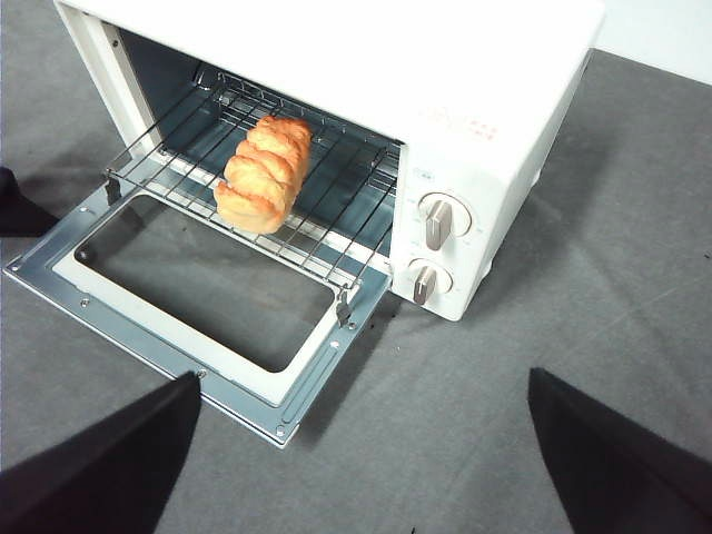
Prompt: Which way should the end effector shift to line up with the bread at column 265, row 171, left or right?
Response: left

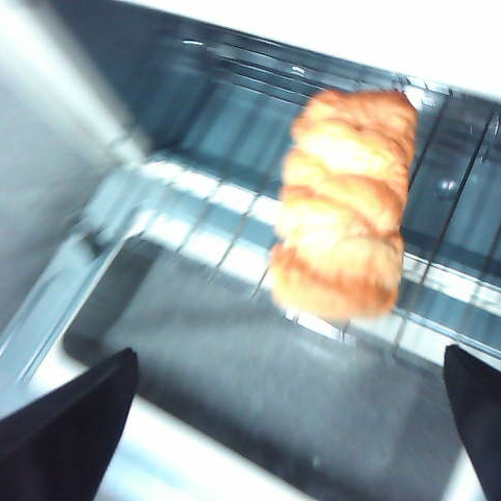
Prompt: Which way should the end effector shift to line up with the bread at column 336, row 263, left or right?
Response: right

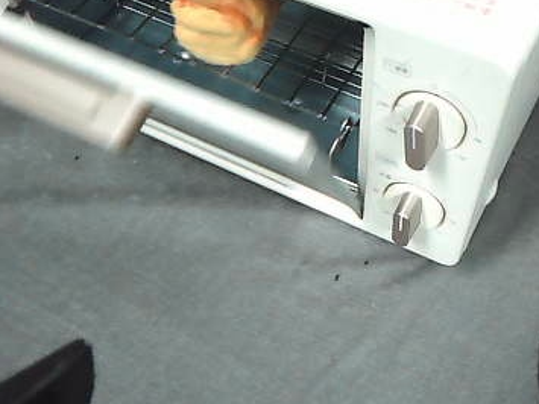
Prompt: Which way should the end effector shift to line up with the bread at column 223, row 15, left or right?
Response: left

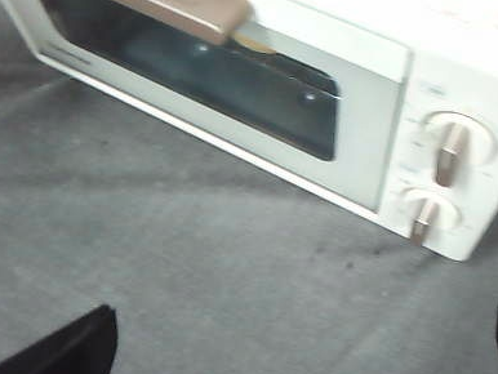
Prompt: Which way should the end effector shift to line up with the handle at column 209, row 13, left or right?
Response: left

